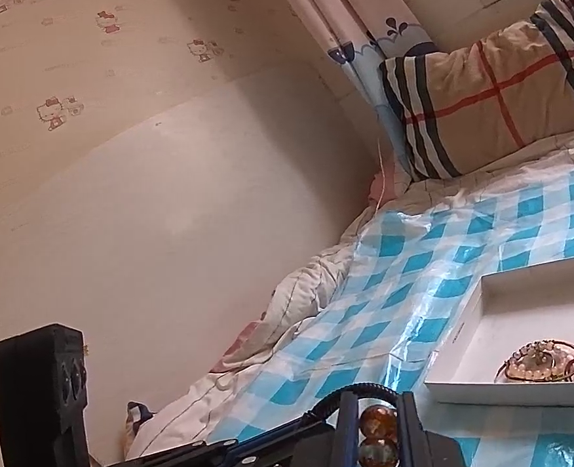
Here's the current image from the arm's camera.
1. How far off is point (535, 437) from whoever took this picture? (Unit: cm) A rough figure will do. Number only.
26
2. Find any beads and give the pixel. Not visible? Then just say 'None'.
(377, 448)
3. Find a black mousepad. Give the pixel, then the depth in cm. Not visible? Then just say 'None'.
None
